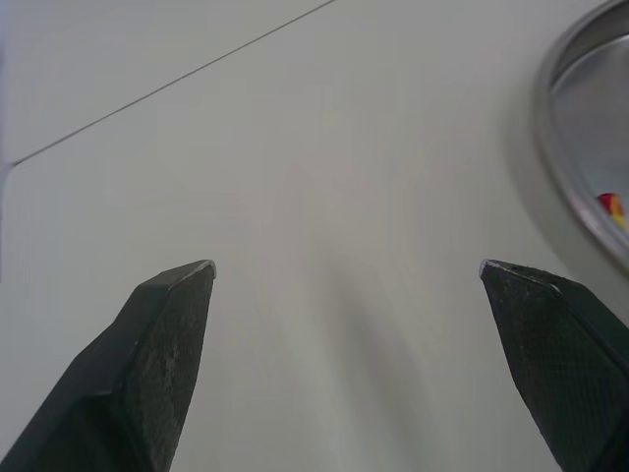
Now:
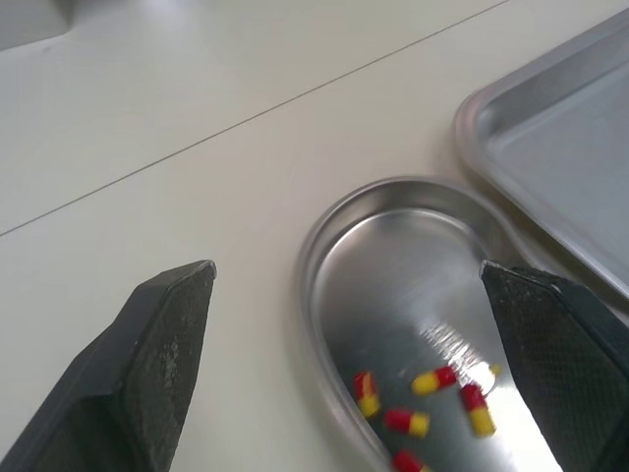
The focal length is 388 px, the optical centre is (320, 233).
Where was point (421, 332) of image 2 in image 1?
out of view
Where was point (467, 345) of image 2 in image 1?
out of view
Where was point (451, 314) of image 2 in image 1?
out of view
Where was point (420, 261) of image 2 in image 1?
out of view
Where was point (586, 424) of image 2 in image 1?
on the gripper
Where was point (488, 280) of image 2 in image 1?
on the gripper
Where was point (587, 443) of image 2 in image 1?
on the gripper
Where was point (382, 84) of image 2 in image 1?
out of view
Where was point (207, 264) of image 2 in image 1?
on the gripper
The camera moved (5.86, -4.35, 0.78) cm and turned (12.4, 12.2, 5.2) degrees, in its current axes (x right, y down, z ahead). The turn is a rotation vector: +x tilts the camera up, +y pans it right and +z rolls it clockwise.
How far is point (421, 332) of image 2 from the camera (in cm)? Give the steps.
Match in image 1: out of view, so can't triangulate
Depth ≈ 18.3 cm
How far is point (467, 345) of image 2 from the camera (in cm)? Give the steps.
Match in image 1: out of view, so can't triangulate
Depth ≈ 17.7 cm
